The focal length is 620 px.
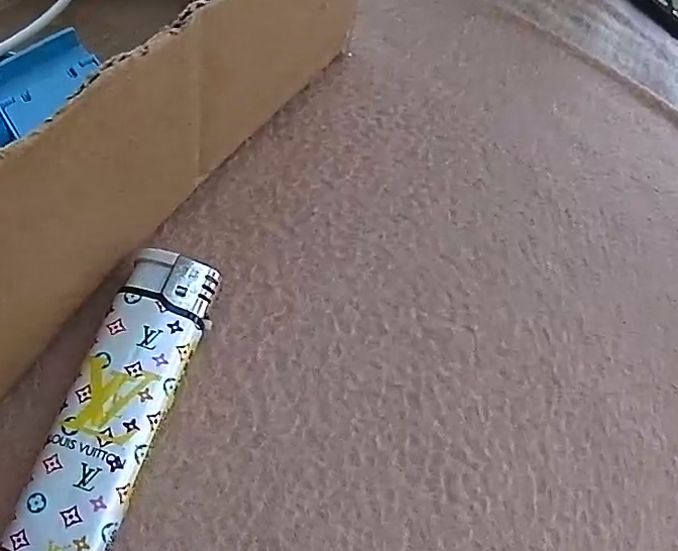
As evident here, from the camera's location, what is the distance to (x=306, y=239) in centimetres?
17.1

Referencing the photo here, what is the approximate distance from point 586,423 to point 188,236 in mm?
117

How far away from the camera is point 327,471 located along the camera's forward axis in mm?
135

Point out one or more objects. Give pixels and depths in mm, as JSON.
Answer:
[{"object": "cardboard box", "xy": [16, 271], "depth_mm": 108}, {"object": "patterned white lighter", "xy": [114, 419], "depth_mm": 123}]

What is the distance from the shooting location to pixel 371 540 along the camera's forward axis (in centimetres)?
12.8

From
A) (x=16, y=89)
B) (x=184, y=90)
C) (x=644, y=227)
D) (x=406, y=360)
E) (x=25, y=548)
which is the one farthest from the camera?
(x=644, y=227)

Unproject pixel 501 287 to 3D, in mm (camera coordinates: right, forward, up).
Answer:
(47, 175, -1)

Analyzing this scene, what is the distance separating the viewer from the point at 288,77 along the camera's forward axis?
186mm

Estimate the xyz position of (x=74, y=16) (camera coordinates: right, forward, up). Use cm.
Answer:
(-9.3, 21.5, 10.7)

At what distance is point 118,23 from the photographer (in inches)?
8.40

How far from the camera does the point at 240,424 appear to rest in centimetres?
13.7

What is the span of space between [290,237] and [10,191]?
3.41 inches

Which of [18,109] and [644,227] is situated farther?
[644,227]

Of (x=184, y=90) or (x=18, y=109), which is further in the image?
(x=18, y=109)

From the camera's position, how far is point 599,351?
170 mm

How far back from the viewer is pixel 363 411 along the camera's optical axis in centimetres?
14.5

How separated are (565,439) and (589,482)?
13mm

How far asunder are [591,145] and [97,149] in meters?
0.184
